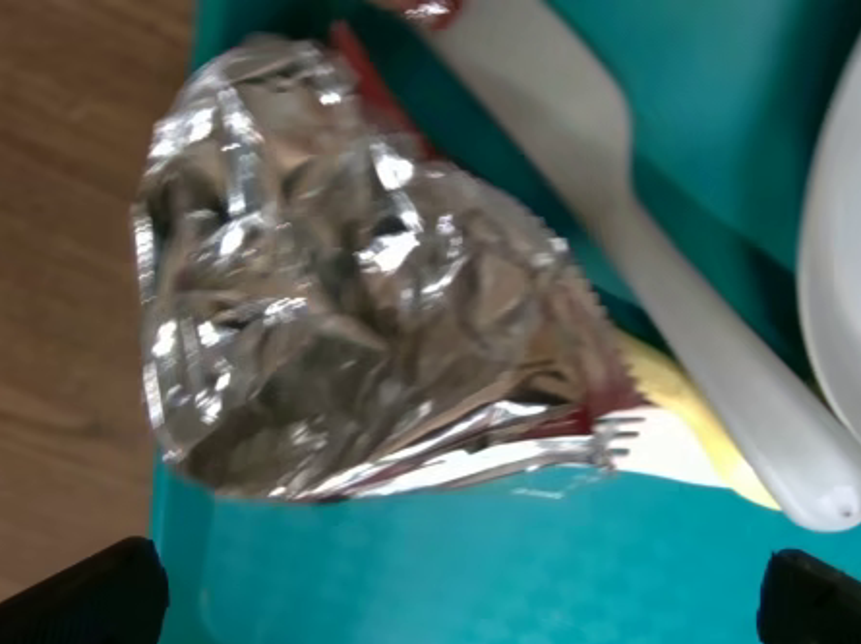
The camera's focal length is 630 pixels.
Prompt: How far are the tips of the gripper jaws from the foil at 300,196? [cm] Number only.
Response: 6.8

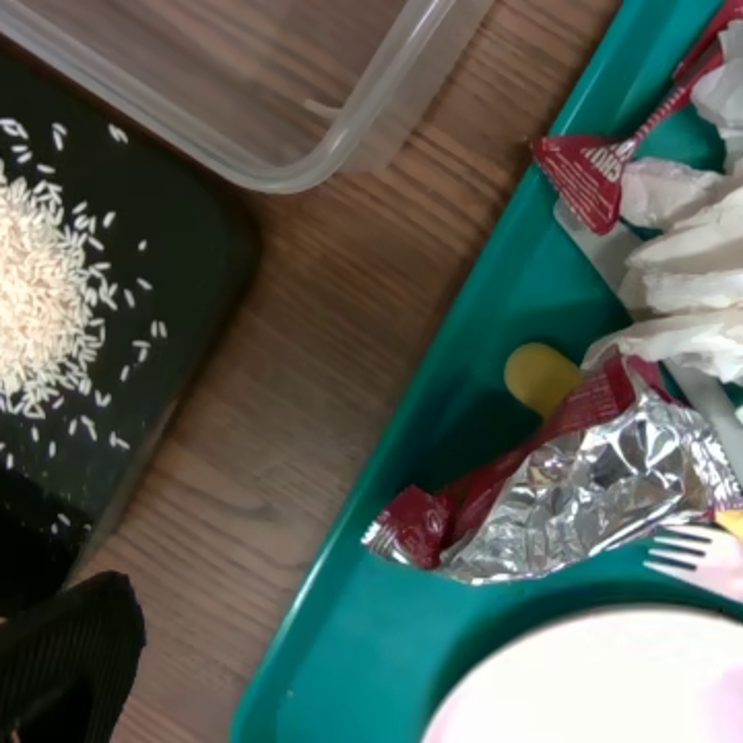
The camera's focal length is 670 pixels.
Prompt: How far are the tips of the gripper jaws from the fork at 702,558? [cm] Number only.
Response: 18.0

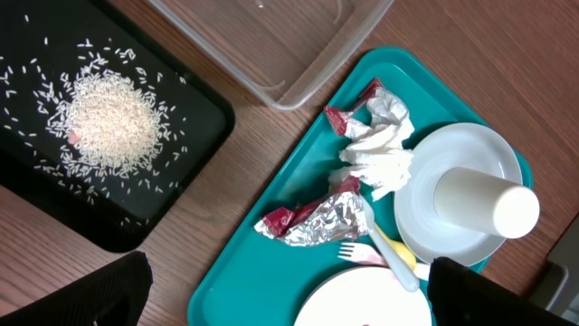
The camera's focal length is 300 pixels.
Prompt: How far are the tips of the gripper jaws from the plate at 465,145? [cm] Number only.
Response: 36.7

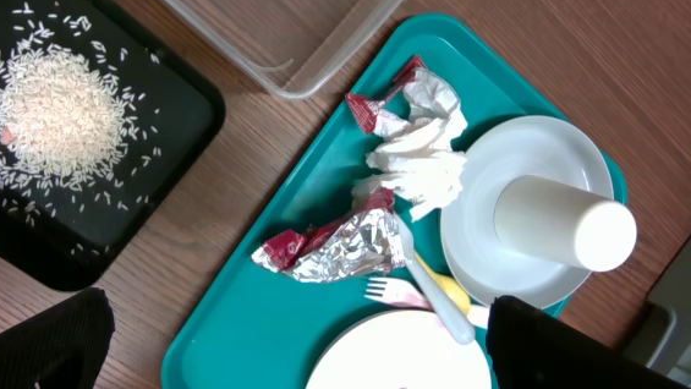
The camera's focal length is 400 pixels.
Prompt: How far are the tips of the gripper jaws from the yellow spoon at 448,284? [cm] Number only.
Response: 30.6

